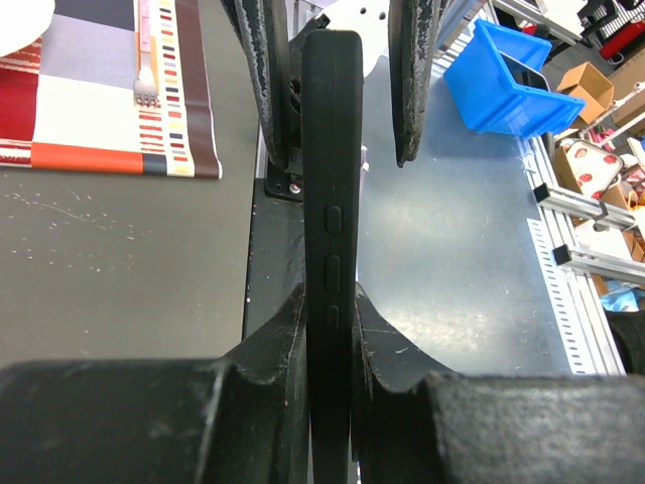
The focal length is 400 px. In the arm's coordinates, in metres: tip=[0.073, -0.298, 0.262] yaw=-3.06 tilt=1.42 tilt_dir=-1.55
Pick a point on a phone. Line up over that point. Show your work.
Phone: at (331, 182)
Going straight down, the gripper lands at: (220, 397)
Gap right in the image ≈ -0.028 m (as if seen from straight overhead; perspective puts the point's pixel right of the landing spot)
Gap up in the image ≈ -0.006 m (as if seen from straight overhead; perspective puts the point's pixel above the landing spot)
Image right, in the arm's axes = (cos(yaw), sin(yaw)) = (cos(-3.06), sin(-3.06)) = (-0.997, -0.082)
Image up, in the arm's axes = (-sin(yaw), cos(yaw)) = (0.082, -0.997)
Move = gap right × image right + gap up × image up = -0.028 × (-0.997, -0.082) + (-0.006) × (0.082, -0.997) = (0.027, 0.008) m
Goal = tip + move = (0.073, -0.298) + (0.027, 0.008) = (0.100, -0.290) m
Distance to move = √(0.027² + 0.008²) = 0.028 m
Lined up already (within 0.02 m)? 0.028 ≥ 0.02, so no
